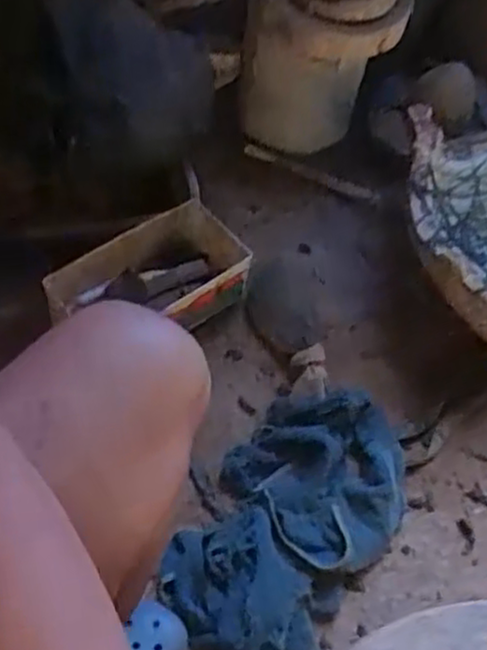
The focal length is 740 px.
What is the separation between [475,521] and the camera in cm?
88.3

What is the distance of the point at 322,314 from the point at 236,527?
0.347 meters

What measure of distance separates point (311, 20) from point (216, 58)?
0.132 m

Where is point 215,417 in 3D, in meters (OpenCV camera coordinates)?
(-0.034, 0.111, 0.864)

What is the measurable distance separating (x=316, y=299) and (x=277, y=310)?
2.15 inches

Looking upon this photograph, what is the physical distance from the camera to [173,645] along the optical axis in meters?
0.732

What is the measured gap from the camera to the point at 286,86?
41.22 inches

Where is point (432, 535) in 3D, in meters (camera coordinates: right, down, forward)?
(0.217, 0.246, 0.862)

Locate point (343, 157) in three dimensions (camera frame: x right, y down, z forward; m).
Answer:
(0.147, -0.248, 1.148)

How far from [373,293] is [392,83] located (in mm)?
343

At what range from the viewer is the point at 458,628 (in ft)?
1.797

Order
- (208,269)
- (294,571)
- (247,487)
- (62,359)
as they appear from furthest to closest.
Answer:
1. (208,269)
2. (247,487)
3. (294,571)
4. (62,359)

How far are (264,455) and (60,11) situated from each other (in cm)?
57.5

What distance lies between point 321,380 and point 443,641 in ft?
1.402

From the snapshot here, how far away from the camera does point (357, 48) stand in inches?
39.31

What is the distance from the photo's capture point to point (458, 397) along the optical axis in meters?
0.984

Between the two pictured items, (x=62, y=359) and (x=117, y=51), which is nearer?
(x=62, y=359)

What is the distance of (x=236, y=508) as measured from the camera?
2.686ft

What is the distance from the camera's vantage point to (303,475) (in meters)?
0.838

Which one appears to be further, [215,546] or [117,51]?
[117,51]

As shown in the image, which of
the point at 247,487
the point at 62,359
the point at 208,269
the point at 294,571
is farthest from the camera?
the point at 208,269

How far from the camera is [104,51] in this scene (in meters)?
0.923
